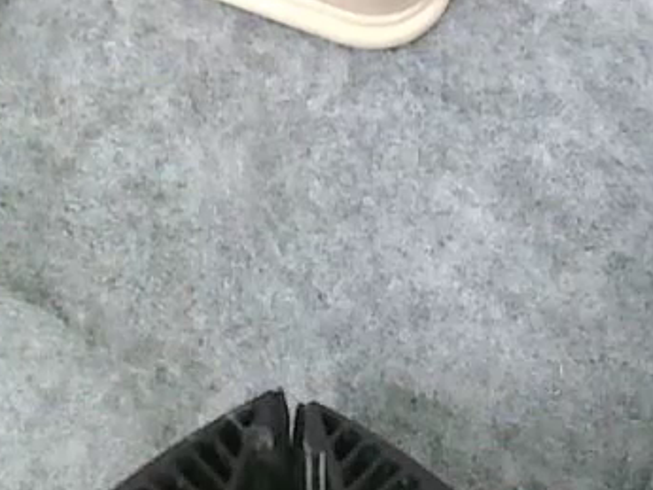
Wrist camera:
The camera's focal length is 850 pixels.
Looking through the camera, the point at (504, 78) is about 186 mm away.
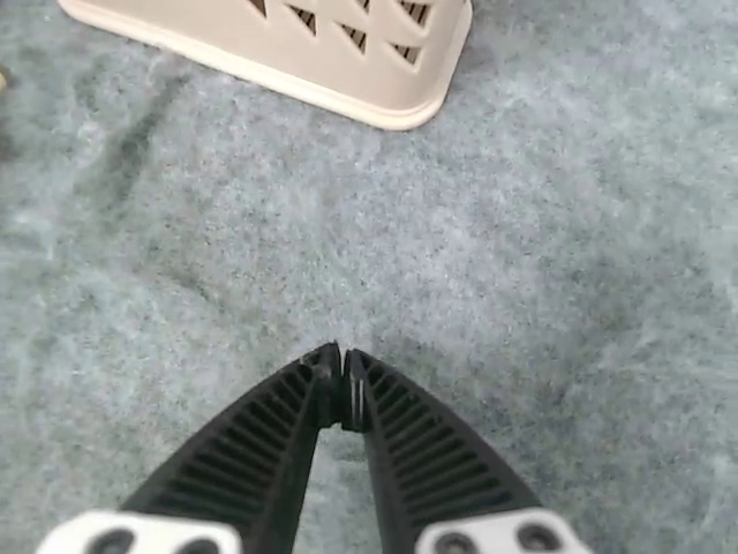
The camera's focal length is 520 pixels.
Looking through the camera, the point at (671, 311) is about 170 mm away.
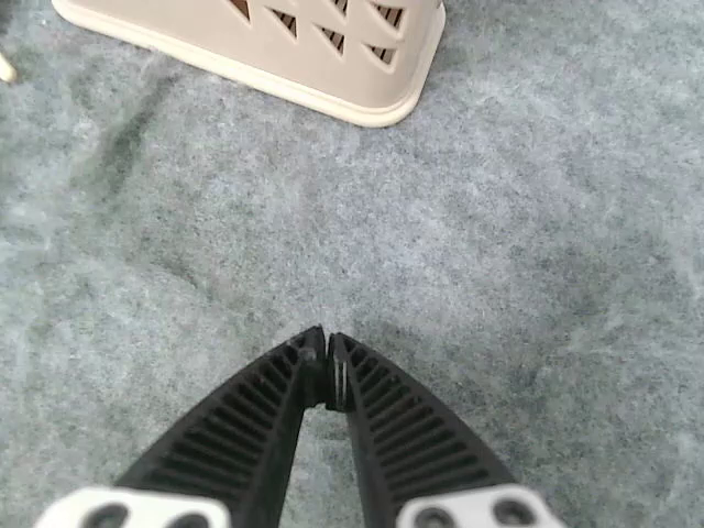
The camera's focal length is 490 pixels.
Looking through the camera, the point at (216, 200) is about 169 mm away.
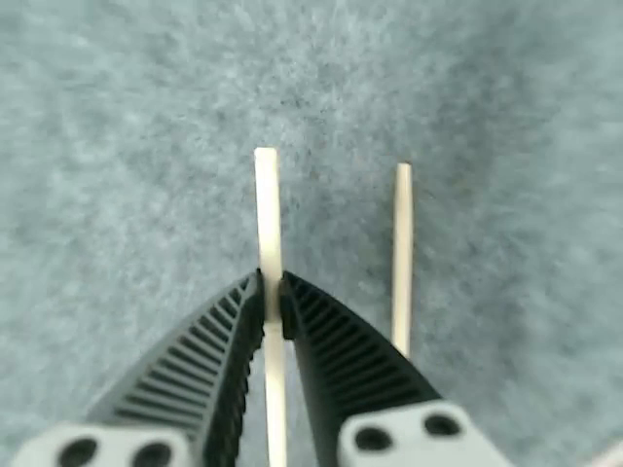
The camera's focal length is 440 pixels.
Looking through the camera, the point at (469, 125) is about 147 mm away.
